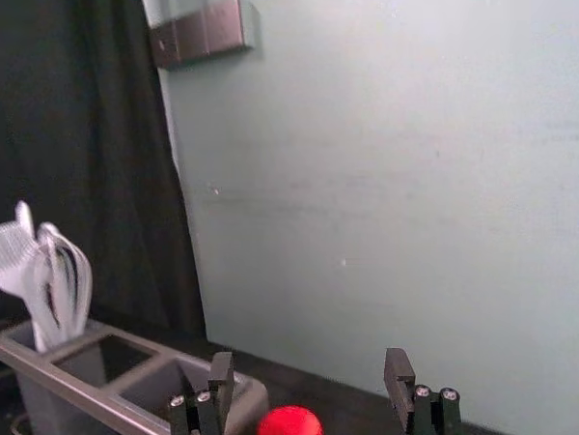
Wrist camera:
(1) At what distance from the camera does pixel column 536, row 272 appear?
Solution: 587mm
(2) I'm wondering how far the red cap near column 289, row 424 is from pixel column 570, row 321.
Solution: 588mm
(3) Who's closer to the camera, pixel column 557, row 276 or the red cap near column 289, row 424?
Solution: the red cap near column 289, row 424
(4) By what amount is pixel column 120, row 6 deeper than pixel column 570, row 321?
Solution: 237mm
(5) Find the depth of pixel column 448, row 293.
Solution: 668mm
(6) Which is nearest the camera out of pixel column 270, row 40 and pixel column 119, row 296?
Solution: pixel column 270, row 40
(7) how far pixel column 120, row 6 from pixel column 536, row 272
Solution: 952mm
